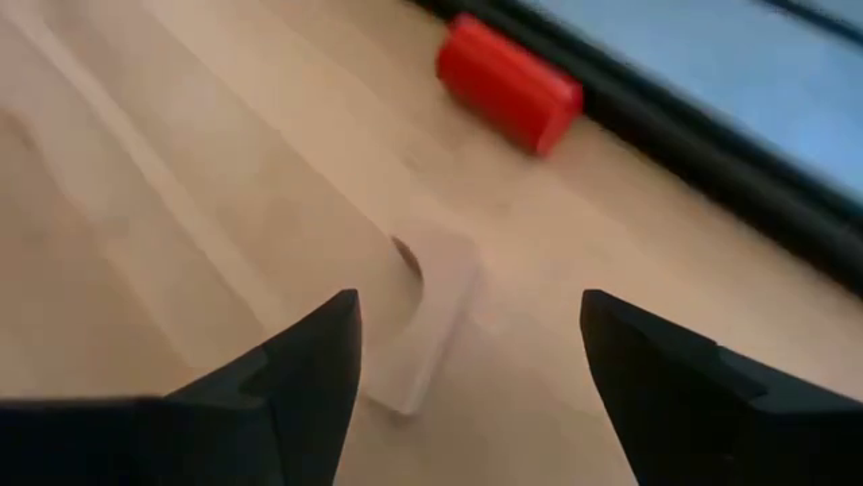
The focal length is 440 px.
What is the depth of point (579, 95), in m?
0.177
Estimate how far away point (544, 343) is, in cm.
16.5
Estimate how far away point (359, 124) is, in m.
0.209
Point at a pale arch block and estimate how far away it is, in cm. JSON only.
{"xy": [430, 317], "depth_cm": 17.1}
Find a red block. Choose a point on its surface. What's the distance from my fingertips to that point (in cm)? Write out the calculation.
Where the fingertips would meet: pixel (472, 316), depth ≈ 10.9 cm
Red block: pixel (509, 81), depth ≈ 17.7 cm
Ahead = object depth - fingertip depth = 17.7 - 10.9 = 6.8 cm
Right of the fingertips ≈ 2.2 cm
Down from the fingertips ≈ -8.3 cm
Distance = sqrt(ahead^2 + right^2 + down^2) = sqrt(6.8^2 + 2.2^2 + (-8.3)^2) = 11.0 cm
